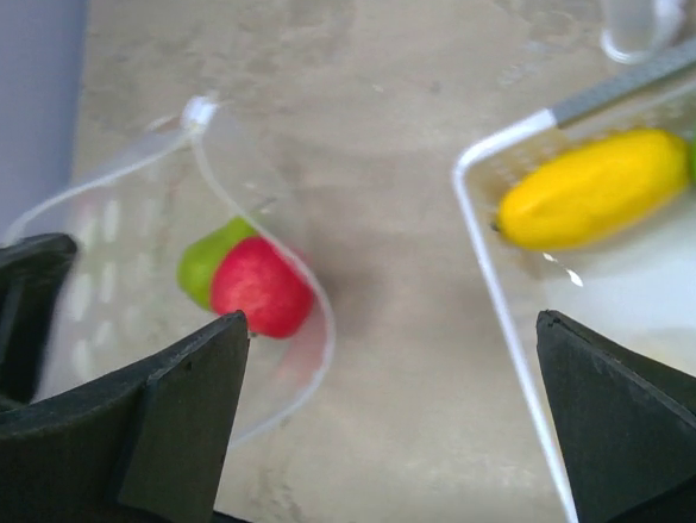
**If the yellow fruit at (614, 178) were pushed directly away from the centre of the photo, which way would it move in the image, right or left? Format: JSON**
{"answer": "right"}

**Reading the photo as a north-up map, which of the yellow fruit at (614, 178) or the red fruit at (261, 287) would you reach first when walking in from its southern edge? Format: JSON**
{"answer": "the red fruit"}

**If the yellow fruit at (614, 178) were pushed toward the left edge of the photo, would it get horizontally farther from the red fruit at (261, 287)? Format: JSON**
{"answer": "no"}

